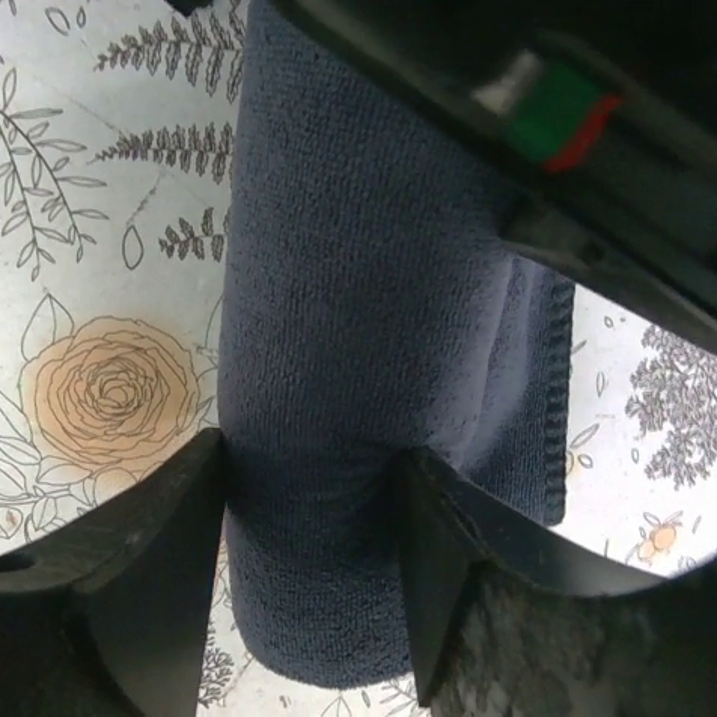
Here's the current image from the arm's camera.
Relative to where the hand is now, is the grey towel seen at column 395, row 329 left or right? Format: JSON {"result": "right"}
